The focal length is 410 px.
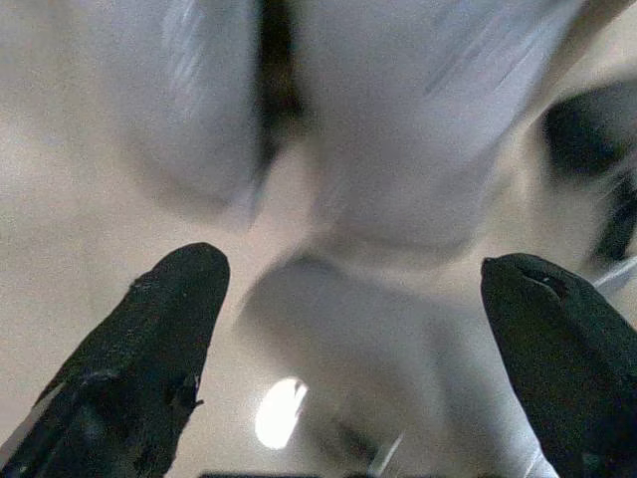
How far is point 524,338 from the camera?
85mm

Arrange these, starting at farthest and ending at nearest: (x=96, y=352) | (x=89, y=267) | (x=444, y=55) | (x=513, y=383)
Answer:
(x=89, y=267) > (x=444, y=55) > (x=513, y=383) > (x=96, y=352)

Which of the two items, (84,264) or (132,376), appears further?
(84,264)

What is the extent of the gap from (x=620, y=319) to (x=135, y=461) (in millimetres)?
84

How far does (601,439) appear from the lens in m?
0.064

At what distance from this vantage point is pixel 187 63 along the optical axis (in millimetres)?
402

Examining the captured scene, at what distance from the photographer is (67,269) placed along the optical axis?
22.99 inches

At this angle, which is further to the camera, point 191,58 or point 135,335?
point 191,58

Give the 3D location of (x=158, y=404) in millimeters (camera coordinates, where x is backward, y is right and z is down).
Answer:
(-67, -28, 27)

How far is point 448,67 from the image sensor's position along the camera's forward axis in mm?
350

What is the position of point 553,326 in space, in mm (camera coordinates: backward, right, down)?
(-75, 42, 16)

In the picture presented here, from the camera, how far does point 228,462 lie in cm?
50.4

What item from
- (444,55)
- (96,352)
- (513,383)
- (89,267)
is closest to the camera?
(96,352)

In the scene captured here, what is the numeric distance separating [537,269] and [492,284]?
1.5 cm

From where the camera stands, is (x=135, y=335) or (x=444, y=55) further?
(x=444, y=55)

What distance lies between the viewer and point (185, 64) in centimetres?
40.3

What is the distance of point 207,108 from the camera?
0.444m

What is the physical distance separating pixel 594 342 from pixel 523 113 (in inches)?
14.29

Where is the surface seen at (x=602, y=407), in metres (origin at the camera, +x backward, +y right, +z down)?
(-0.064, 0.044, 0.026)

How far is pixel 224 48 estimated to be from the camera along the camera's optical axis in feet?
1.304

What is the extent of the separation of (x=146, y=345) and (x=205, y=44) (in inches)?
15.52

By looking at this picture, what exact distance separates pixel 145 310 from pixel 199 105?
418 millimetres
